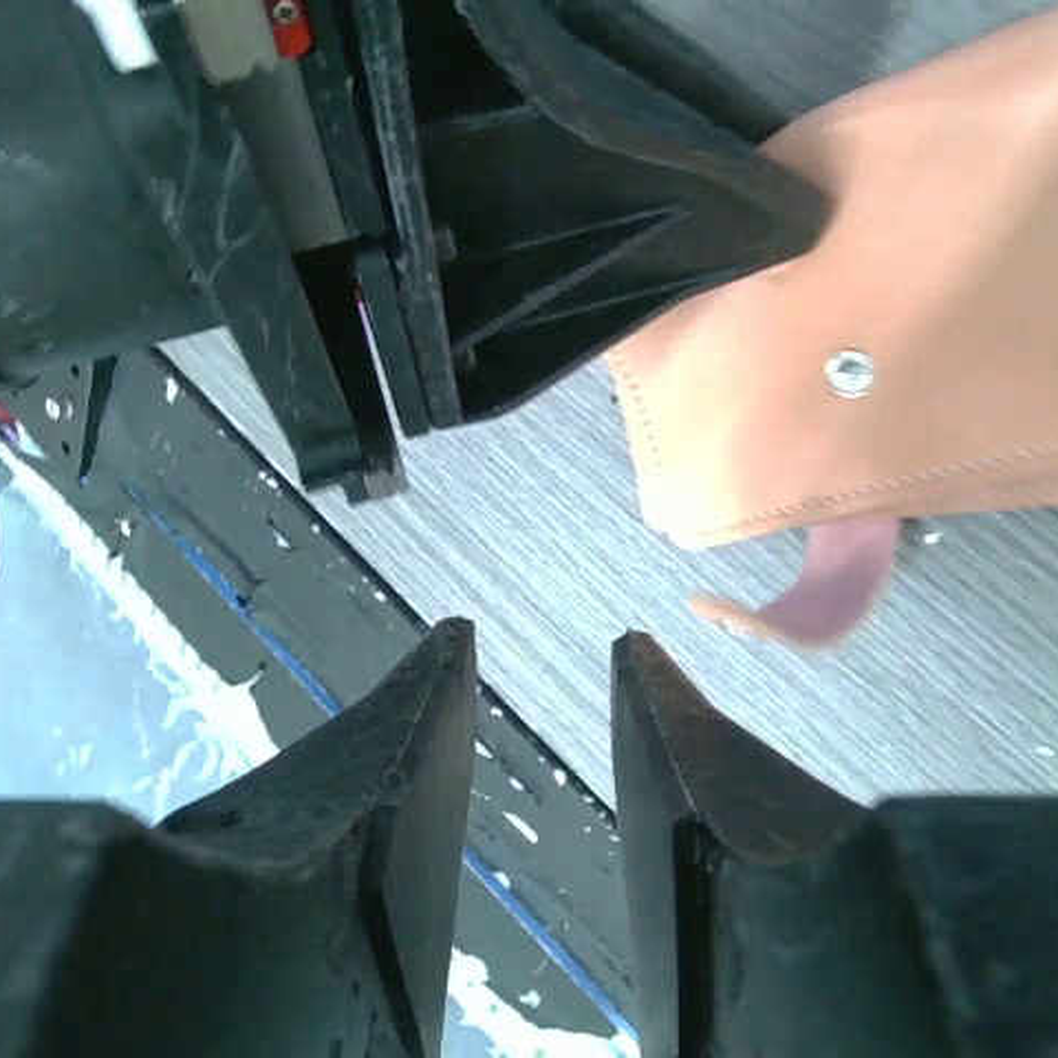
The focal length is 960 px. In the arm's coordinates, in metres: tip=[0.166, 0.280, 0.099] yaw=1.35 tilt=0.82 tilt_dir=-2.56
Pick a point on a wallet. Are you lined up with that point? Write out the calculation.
Wallet: pixel (935, 373)
Spot straight below the gripper: (751, 520)
Gap right in the image ~ 0.034 m
Gap up in the image ~ 0.035 m
Image right, in the arm's axes = (cos(yaw), sin(yaw)) = (cos(1.35), sin(1.35)) = (0.219, 0.976)
Image up, in the arm's axes = (-sin(yaw), cos(yaw)) = (-0.976, 0.219)
Move = gap right * image right + gap up * image up = 0.034 * (0.219, 0.976) + 0.035 * (-0.976, 0.219) = (-0.027, 0.041) m
New position = tip + move = (0.166, 0.280) + (-0.027, 0.041) = (0.139, 0.321) m
Length of the move = sqrt((-0.027)**2 + 0.041**2) = 0.049 m
Lined up (within 0.02 m)? 0.049 >= 0.02, so no
